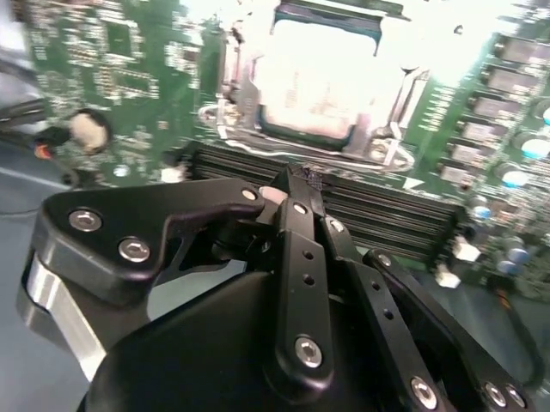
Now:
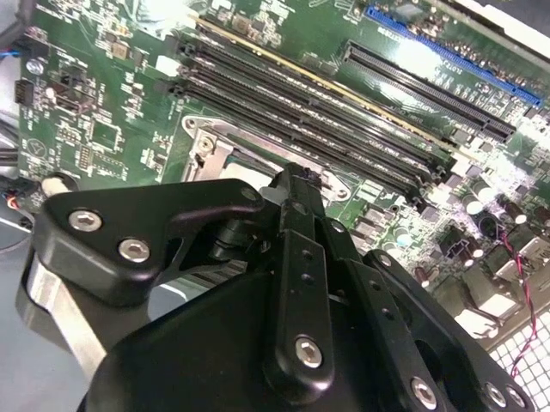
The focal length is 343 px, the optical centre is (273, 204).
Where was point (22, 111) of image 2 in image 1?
[26, 35]
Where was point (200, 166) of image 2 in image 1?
[241, 43]
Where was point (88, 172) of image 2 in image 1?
[114, 100]
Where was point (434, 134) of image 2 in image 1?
out of view
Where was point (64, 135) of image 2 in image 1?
[76, 54]
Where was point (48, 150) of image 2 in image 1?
[67, 82]
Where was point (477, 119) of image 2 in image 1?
out of view
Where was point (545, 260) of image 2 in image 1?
out of view
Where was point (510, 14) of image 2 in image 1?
out of view
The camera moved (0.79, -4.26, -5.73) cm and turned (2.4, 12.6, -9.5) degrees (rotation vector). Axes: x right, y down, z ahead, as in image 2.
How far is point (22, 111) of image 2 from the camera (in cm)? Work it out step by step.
In image 1: (26, 35)
Lens distortion: small
With the camera's turn undone = (26, 35) rotated by (-2.4, -12.6, 9.5) degrees = (-64, -31)
Parallax in y = -31 - 111 = -142 px
Pixels from centre = -31 - 204 = -235 px
Depth = (focal length × move down - pixels from centre × move ahead) / parallax = (343 × (-4.26) - (-235) × (-5.73)) / (-142) = (-1461.18 - 1346.55) / (-142) = -2807.73 / (-142) = 19.8 cm
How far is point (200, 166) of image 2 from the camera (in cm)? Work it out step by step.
In image 1: (241, 43)
Lens distortion: small
With the camera's turn undone = (241, 43) rotated by (-2.4, -12.6, 9.5) degrees = (191, 45)
Parallax in y = 45 - 166 = -121 px
Pixels from centre = 45 - 204 = -159 px
Depth = (focal length × move down - pixels from centre × move ahead) / parallax = (343 × (-4.26) - (-159) × (-5.73)) / (-121) = (-1461.18 - 911.07) / (-121) = -2372.25 / (-121) = 19.6 cm
